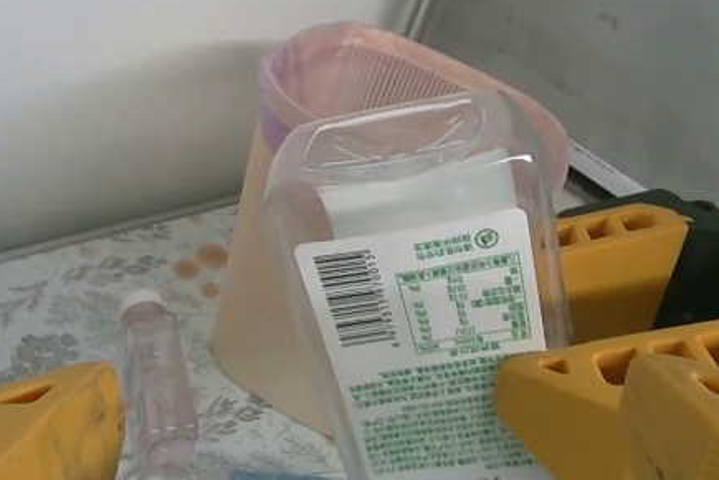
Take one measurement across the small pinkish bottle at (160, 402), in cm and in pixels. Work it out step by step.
True span ≈ 15.6 cm
Endpoints: (147, 291), (168, 471)
Apparent span = sqrt((168 - 147)^2 + (471 - 291)^2) = 181 px
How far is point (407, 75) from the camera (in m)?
0.67
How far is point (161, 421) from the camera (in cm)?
48.2
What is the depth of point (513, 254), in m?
0.14
